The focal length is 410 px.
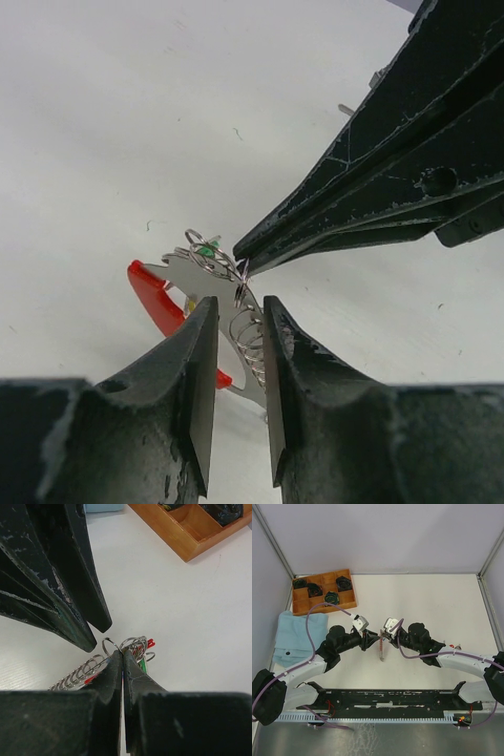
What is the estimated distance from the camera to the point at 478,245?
379mm

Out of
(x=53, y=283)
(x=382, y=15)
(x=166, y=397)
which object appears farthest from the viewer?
(x=382, y=15)

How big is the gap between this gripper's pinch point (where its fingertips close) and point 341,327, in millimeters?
184

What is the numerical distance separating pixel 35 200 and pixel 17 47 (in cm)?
19.8

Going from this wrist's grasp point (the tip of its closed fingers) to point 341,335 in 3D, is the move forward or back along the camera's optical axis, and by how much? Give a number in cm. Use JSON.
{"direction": "forward", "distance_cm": 16.1}

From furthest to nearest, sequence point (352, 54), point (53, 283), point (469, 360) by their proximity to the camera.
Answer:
point (352, 54), point (469, 360), point (53, 283)

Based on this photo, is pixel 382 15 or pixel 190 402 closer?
pixel 190 402

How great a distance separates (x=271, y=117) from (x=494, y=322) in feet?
0.910

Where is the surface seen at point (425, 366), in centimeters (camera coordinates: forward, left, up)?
(31.0, -13.1, -8.7)

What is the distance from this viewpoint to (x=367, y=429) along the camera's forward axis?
0.037 meters

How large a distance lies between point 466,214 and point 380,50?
44.3 cm

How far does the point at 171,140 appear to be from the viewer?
379 millimetres

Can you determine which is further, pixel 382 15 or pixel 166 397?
pixel 382 15

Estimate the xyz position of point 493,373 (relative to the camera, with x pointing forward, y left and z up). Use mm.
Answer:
(317, -186, -94)

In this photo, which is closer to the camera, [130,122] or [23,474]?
[23,474]

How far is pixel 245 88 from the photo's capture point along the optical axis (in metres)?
0.433

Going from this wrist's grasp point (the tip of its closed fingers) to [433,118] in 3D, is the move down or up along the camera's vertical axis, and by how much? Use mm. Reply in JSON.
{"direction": "up", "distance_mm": 54}

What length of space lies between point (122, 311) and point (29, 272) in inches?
2.92

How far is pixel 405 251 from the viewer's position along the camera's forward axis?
0.360m

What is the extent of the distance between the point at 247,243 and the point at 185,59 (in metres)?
0.364

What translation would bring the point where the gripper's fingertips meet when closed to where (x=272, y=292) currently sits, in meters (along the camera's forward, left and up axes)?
(0.169, -0.020, -0.012)

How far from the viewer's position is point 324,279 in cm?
33.2

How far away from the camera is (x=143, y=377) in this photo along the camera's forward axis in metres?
0.078

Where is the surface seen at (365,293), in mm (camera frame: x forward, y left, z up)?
(332, -91, -33)

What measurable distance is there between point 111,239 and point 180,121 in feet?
0.476

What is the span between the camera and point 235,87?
0.431m

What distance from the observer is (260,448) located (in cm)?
26.2
